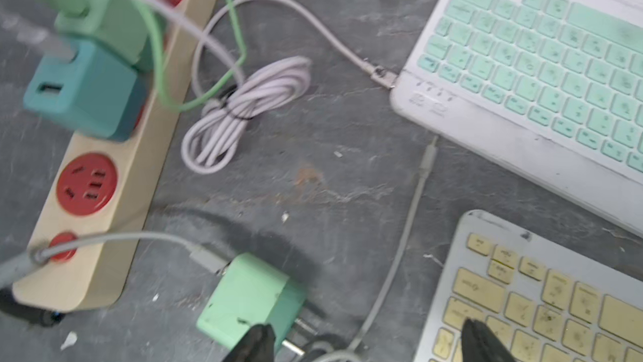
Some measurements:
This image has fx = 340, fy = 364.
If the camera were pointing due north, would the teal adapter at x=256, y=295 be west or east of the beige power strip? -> East.
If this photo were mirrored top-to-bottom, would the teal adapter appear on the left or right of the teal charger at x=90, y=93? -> Right.
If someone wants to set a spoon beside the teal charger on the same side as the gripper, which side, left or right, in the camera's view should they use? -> Right.
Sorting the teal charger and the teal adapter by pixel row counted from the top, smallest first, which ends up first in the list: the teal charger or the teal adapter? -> The teal charger.
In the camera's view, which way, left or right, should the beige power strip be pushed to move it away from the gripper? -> Left.
